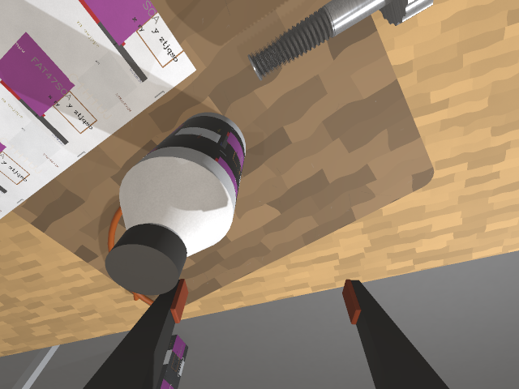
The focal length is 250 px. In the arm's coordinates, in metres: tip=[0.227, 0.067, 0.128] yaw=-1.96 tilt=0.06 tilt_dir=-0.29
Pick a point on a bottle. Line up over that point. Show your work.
Bottle: pixel (177, 203)
Where the gripper would land: (265, 172)
Offset right in the image: about -0.042 m
Offset up in the image: about 0.043 m, ignoring height (the point only appears below the landing spot because of the viewpoint)
Image right, in the arm's axes = (cos(yaw), sin(yaw)) = (cos(-1.96), sin(-1.96)) = (-0.379, -0.925)
Image up, in the arm's axes = (-sin(yaw), cos(yaw)) = (0.925, -0.379)
Move = offset right * image right + offset up * image up = -0.042 * (-0.379, -0.925) + 0.043 * (0.925, -0.379) = (0.056, 0.023) m
Goal = tip + move = (0.227, 0.067) + (0.056, 0.023) = (0.283, 0.090) m
Distance to move = sqrt(0.056^2 + 0.023^2) = 0.061 m
Lined up before the move (within 0.02 m)? 0.061 >= 0.02, so no
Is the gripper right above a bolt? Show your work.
Bolt: pixel (330, 26)
Where the gripper would land: (265, 172)
Offset right in the image: about 0.042 m
Offset up in the image: about 0.119 m
Image right, in the arm's axes = (cos(yaw), sin(yaw)) = (cos(-1.96), sin(-1.96)) = (-0.379, -0.925)
Image up, in the arm's axes = (-sin(yaw), cos(yaw)) = (0.925, -0.379)
Move = offset right * image right + offset up * image up = 0.042 * (-0.379, -0.925) + 0.119 * (0.925, -0.379) = (0.094, -0.084) m
Goal = tip + move = (0.227, 0.067) + (0.094, -0.084) = (0.321, -0.017) m
Distance to move = sqrt(0.094^2 + (-0.084)^2) = 0.126 m
Lined up (within 0.02 m)? 0.126 >= 0.02, so no
